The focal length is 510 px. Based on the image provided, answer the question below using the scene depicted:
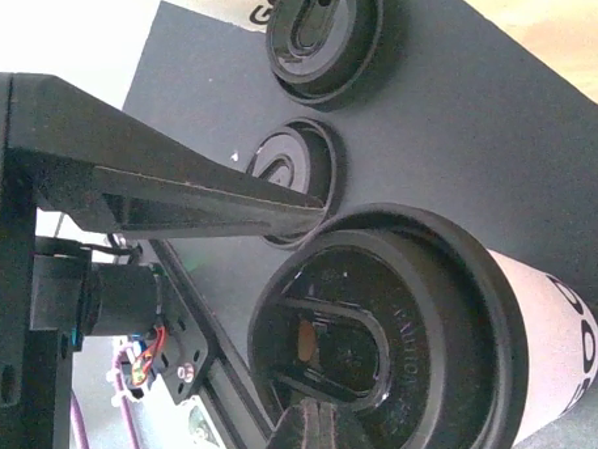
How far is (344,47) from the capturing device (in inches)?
11.54

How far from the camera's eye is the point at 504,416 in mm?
117

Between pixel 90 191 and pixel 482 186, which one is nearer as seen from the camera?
pixel 90 191

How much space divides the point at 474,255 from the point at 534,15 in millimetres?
61

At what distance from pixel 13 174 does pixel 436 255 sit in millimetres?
100

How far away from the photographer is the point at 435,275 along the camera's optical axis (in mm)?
124

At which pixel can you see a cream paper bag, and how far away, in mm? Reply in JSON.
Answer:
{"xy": [572, 3], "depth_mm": 122}

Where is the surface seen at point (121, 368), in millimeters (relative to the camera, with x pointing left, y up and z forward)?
(175, -141, 497)

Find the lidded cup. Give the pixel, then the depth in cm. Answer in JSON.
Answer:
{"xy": [552, 350], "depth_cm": 14.6}

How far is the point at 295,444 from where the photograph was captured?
0.07m

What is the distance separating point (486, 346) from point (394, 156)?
0.605 feet

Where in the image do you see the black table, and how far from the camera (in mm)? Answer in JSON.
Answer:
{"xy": [454, 160], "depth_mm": 264}

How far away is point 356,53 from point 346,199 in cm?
8.5

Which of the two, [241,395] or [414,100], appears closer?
[414,100]

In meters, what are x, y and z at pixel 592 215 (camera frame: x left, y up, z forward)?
(-0.122, 0.004, 0.210)

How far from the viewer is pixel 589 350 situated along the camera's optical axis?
0.18 metres

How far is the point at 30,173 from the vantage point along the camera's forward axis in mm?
116

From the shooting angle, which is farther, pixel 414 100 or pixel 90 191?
pixel 414 100

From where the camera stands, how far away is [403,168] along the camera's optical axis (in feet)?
0.94

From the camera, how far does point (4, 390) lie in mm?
105
